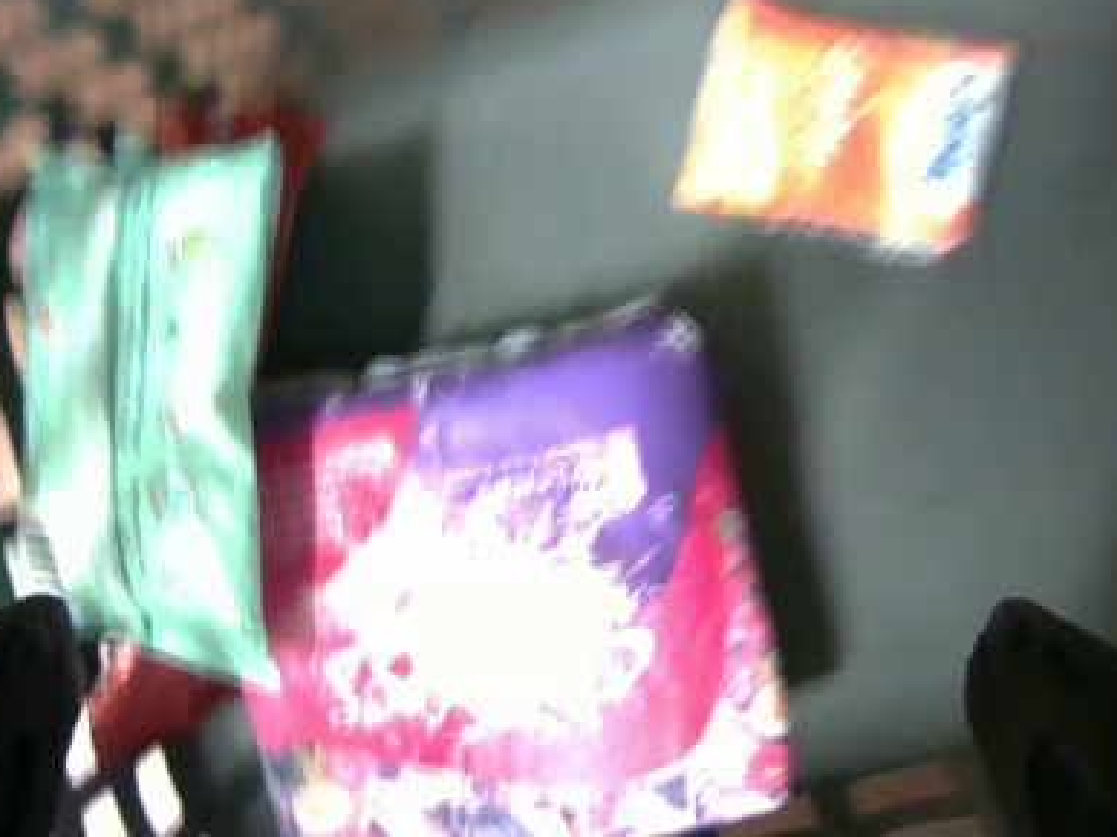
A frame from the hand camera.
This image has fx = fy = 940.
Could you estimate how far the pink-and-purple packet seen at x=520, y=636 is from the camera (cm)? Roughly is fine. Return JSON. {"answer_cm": 22}
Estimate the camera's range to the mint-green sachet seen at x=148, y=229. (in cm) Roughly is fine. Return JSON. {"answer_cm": 24}
